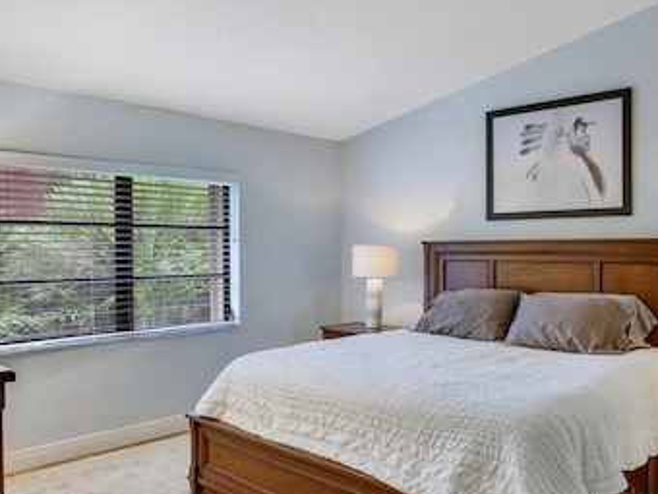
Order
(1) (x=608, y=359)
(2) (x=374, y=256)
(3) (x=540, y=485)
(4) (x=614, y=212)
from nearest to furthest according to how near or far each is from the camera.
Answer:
(3) (x=540, y=485) → (1) (x=608, y=359) → (4) (x=614, y=212) → (2) (x=374, y=256)

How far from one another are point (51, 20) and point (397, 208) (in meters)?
2.88

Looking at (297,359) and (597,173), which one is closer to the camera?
(297,359)

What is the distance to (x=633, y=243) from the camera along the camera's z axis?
11.5 feet

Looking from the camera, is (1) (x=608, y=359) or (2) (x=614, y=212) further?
(2) (x=614, y=212)

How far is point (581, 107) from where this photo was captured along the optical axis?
3.90m

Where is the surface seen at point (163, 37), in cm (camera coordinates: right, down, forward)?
(-89, -114, 339)

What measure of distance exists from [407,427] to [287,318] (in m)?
2.91

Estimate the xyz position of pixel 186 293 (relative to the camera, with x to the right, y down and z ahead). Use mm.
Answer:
(-1044, 349, 4585)

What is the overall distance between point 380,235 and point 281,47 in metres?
2.04

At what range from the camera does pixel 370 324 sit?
4.70 m

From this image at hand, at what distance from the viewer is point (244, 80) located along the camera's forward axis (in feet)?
13.3

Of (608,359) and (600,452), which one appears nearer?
(600,452)

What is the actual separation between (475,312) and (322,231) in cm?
197

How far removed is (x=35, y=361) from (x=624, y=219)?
12.3 feet

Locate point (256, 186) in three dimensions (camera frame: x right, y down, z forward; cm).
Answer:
(-57, -48, 491)

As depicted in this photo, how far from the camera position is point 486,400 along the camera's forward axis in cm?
224

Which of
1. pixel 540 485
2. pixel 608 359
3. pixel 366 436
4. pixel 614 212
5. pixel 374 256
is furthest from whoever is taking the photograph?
pixel 374 256

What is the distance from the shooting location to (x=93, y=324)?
411 centimetres

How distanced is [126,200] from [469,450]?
303 centimetres

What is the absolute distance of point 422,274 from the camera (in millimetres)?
4848

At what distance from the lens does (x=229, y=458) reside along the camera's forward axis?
3.06 meters

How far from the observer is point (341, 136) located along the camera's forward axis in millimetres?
5390
